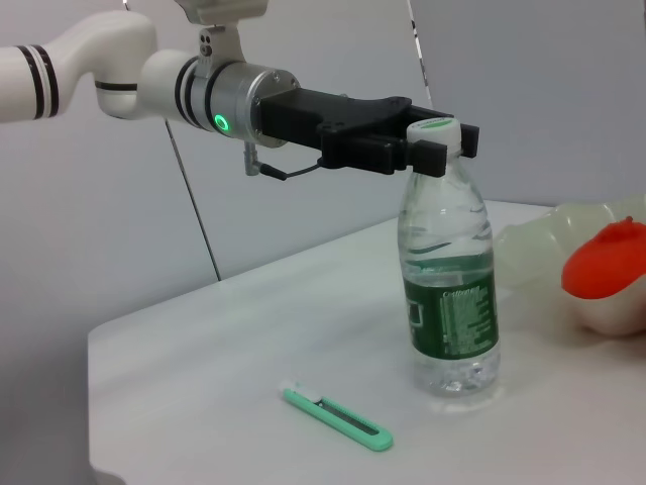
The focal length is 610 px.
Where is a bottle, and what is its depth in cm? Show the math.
Location: (445, 229)
Edge pixels: (435, 118), (458, 395)
Apparent size = √((458 − 435)² + (395 − 118)²) = 278 px
Physical size ≈ 18.3 cm
Depth = focal length × physical size ÷ apparent size = 610 × 18.3 ÷ 278 = 40.2 cm
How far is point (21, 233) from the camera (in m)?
0.804
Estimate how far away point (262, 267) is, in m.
0.903
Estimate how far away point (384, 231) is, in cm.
91.5
